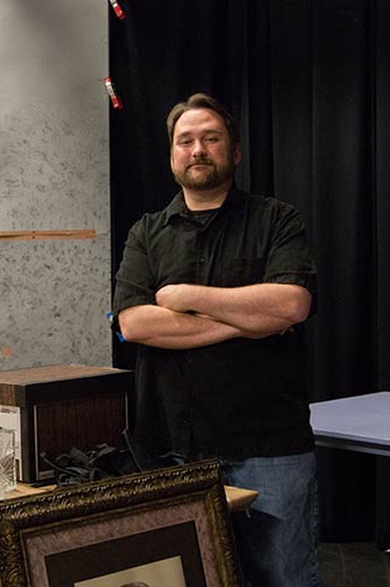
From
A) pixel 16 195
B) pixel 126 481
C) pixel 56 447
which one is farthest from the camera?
pixel 16 195

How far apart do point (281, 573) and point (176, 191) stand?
2.60 m

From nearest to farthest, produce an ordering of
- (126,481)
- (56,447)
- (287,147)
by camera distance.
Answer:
(126,481), (56,447), (287,147)

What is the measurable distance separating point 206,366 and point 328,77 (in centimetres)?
225

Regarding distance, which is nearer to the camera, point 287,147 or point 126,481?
point 126,481

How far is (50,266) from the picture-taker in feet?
12.3

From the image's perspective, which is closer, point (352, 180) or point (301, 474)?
point (301, 474)

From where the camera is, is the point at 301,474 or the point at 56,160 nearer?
the point at 301,474

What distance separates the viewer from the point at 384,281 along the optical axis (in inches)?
158

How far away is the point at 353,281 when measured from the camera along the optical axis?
4118mm

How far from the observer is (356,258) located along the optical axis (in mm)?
4111

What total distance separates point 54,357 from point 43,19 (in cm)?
133

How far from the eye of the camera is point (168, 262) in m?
2.37

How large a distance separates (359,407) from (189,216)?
1086 mm

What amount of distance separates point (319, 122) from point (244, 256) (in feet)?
6.59

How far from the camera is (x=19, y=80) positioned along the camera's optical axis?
3641mm

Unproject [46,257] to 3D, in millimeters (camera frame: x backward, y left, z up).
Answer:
(-3749, 589, 142)

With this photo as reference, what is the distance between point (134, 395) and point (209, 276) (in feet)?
1.19

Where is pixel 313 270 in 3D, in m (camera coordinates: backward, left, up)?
(-2.32, -0.29, 0.06)

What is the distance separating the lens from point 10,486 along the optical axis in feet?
6.69

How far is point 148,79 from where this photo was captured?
4.46m

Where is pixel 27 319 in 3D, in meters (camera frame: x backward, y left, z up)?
(-3.70, 0.66, -0.10)

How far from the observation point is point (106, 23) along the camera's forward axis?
388 centimetres
